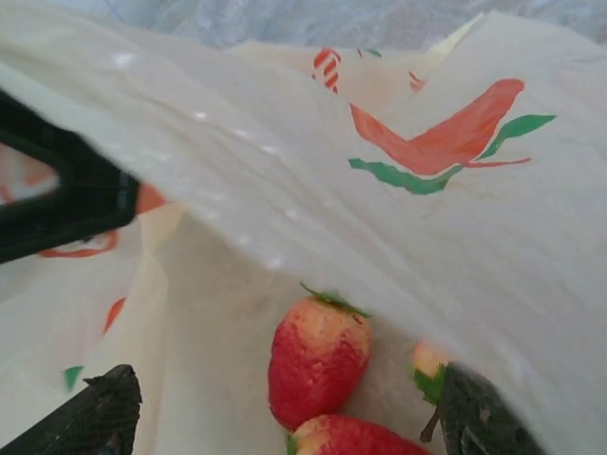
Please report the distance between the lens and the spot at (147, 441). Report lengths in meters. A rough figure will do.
Roughly 0.29 meters.

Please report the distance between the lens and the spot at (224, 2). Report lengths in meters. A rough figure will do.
Roughly 0.55 meters.

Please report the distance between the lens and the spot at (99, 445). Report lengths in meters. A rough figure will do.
Roughly 0.08 meters.

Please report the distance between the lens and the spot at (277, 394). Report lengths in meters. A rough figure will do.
Roughly 0.24 meters.

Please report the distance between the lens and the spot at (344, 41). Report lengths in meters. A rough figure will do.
Roughly 0.42 meters.

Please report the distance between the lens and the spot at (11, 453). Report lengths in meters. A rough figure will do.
Roughly 0.06 meters.

